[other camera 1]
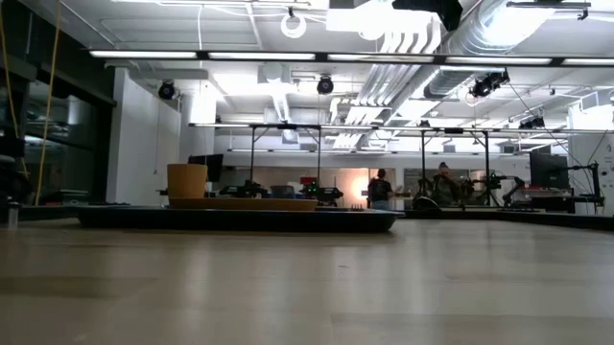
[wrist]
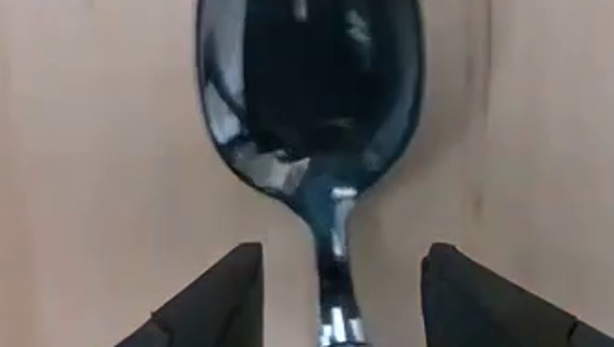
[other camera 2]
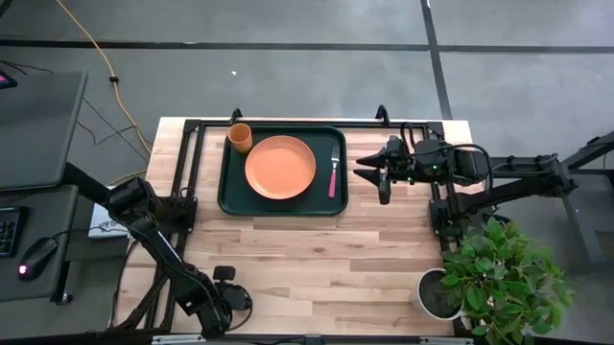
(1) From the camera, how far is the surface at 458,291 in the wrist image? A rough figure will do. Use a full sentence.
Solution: Looking through the camera, the surface at 458,291 in the wrist image is about 9 centimeters away.
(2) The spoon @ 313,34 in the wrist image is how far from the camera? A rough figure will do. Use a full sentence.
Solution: The distance from the camera to the spoon @ 313,34 in the wrist image is 10 centimeters.
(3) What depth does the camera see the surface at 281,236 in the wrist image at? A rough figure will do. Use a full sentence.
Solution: The distance between the lens and the surface at 281,236 in the wrist image is 13 centimeters.
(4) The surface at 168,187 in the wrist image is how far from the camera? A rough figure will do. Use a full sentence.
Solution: From the look of it, the surface at 168,187 in the wrist image is 12 centimeters from the camera.
